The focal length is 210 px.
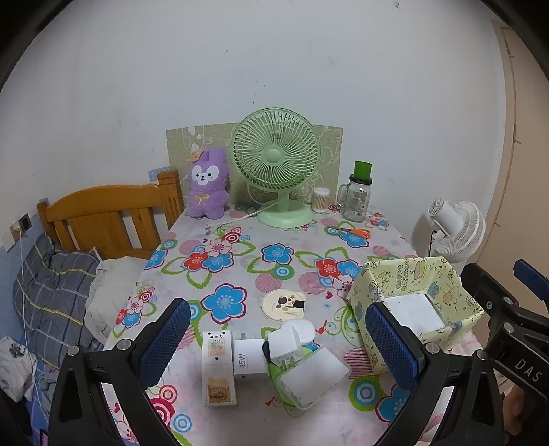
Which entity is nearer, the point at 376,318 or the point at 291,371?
the point at 376,318

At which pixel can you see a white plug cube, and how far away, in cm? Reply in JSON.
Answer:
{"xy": [285, 343], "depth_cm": 25.2}

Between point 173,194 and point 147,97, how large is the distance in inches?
14.66

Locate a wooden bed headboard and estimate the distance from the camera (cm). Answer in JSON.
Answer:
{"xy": [110, 216], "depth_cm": 67.2}

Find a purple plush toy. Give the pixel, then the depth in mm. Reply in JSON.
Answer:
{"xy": [208, 184], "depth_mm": 594}

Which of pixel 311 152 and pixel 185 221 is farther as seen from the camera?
pixel 185 221

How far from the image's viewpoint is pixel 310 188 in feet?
2.40

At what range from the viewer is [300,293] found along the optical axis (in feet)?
1.25

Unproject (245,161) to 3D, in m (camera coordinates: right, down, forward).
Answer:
(-0.074, -0.189, 0.480)

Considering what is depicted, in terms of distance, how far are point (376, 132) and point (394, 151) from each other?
0.11 metres

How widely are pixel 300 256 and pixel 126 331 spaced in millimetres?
405

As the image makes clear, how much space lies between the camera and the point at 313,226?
0.61m

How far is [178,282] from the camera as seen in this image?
40.0 cm

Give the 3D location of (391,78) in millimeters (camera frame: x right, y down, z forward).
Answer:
(411, -579, 501)

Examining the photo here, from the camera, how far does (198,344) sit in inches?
11.30

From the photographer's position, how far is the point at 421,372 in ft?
0.17

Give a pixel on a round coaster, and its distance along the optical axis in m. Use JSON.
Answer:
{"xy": [283, 305], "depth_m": 0.355}

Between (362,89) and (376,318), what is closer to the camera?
(376,318)

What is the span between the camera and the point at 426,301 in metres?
0.34

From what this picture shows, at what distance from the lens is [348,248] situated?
0.52 meters

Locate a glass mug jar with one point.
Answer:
[359, 197]

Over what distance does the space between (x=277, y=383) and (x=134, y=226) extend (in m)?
0.82

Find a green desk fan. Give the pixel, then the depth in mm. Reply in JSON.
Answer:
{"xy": [276, 165], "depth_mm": 464}
